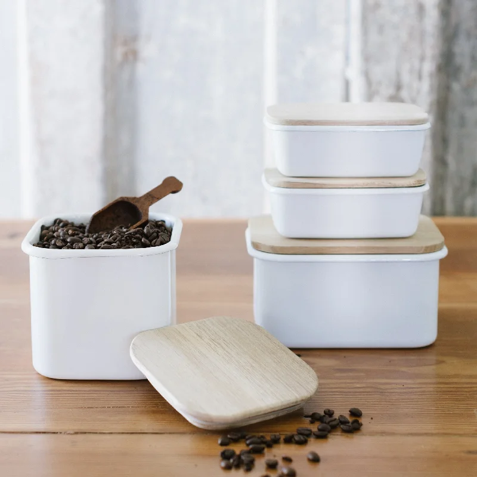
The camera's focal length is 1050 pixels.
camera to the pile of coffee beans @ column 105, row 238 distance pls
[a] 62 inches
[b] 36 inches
[b] 36 inches
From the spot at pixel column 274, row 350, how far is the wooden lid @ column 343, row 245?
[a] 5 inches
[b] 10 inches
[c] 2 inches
[a] 5 inches
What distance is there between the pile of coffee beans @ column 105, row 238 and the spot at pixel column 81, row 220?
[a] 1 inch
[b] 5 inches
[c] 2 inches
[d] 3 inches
[d] 3 inches
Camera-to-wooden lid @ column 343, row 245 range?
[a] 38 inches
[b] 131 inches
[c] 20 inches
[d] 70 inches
[a] 38 inches
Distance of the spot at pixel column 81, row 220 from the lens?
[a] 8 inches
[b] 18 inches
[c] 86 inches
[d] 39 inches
[d] 39 inches
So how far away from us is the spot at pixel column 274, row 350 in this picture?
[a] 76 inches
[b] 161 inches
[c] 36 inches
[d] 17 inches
[c] 36 inches
